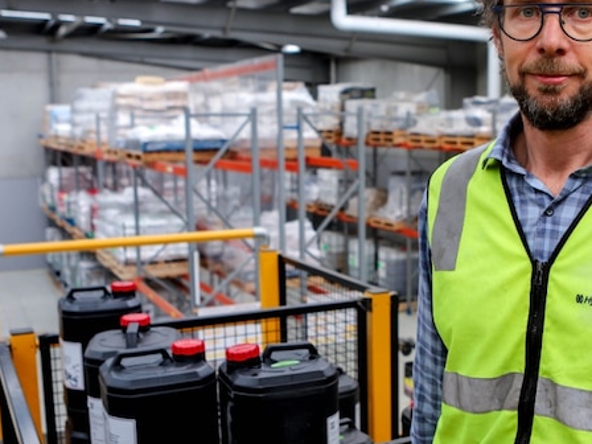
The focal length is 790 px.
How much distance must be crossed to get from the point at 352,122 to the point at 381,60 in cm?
566

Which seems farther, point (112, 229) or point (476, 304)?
point (112, 229)

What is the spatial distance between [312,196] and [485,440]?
10.7 metres

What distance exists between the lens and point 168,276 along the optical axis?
862 centimetres

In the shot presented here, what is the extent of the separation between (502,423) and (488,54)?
1304 centimetres

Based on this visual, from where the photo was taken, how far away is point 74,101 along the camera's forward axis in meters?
11.9

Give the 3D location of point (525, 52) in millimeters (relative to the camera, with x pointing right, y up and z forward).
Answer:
(396, 293, 1356)

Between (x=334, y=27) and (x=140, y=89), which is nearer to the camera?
(x=140, y=89)

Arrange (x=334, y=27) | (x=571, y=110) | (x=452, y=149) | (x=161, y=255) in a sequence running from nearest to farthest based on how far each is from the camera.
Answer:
(x=571, y=110) < (x=161, y=255) < (x=452, y=149) < (x=334, y=27)

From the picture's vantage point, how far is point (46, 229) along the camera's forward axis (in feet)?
51.3

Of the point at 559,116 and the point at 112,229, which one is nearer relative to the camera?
the point at 559,116

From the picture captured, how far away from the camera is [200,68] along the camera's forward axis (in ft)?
55.7

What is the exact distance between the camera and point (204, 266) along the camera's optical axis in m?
8.21

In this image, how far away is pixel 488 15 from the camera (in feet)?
5.00

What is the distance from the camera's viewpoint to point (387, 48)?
14304 millimetres

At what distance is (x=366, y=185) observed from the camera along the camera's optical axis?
12587 mm

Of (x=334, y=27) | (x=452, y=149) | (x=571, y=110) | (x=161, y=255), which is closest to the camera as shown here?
(x=571, y=110)

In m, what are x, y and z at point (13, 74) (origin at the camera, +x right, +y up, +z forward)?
(-5.44, 2.84, 15.68)

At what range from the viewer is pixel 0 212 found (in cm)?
1560

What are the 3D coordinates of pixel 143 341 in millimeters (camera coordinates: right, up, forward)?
(-456, -359, 2384)

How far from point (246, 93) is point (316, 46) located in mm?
6330

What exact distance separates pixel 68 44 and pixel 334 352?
1397 centimetres

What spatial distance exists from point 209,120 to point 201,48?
28.9 feet
